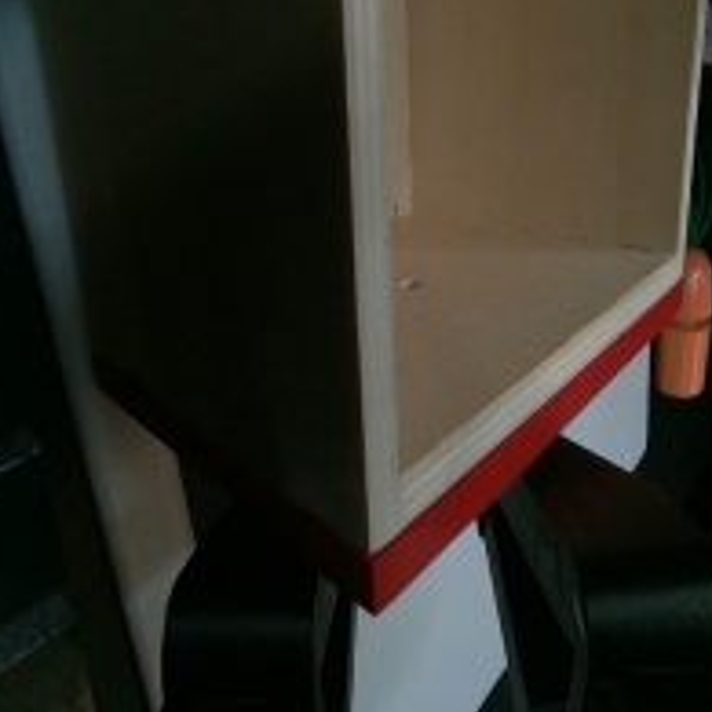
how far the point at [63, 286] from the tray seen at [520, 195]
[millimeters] 110 mm
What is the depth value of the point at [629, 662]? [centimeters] 6.9 cm
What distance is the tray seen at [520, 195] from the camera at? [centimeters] 14.9 cm
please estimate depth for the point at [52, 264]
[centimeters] 11.2 cm
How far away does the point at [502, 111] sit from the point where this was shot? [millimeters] 150 mm
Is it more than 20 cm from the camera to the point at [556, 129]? No
